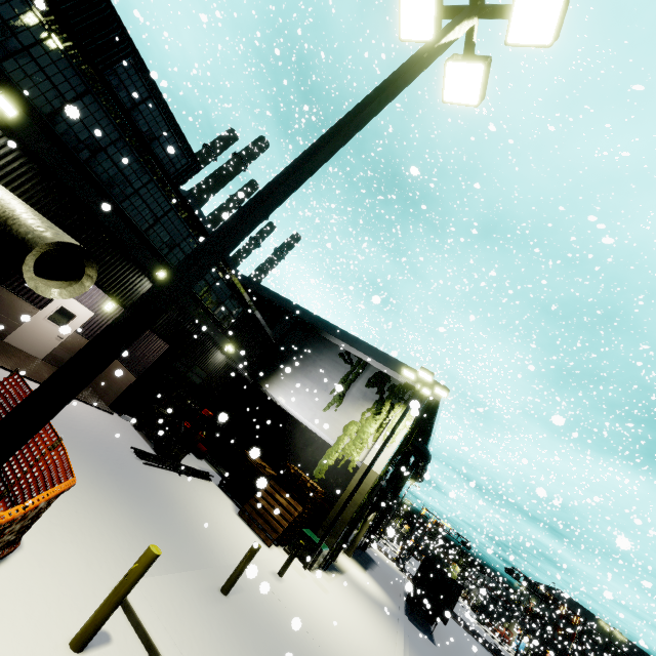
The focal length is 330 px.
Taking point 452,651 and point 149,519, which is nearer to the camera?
point 149,519

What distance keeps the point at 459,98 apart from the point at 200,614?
1063 cm

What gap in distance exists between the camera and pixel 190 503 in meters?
11.1

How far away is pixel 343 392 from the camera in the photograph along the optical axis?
1948cm

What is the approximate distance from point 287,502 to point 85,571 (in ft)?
33.5

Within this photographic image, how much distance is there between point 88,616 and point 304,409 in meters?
14.9

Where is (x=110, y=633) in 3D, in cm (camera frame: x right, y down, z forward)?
(-312, 439, 470)

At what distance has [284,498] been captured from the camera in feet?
47.8

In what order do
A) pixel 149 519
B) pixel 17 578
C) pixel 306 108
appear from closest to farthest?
pixel 17 578 → pixel 306 108 → pixel 149 519

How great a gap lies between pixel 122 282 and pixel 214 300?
4429 mm

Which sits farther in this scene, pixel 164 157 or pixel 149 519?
pixel 164 157

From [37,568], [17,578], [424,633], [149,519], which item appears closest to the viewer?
[17,578]

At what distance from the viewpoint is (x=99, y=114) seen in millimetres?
9406

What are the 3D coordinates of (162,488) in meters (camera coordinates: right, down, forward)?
(-5.34, 5.17, 10.58)

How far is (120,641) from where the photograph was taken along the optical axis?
15.5ft

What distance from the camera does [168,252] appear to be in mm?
12883

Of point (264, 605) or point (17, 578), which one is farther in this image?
point (264, 605)

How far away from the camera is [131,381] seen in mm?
14055

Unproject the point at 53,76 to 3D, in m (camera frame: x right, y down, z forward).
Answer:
(-6.99, -6.42, 8.37)

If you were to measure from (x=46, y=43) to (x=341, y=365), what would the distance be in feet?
57.2

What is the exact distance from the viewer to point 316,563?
1390cm

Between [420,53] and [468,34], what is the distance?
1.56 meters

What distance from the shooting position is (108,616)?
4281 millimetres
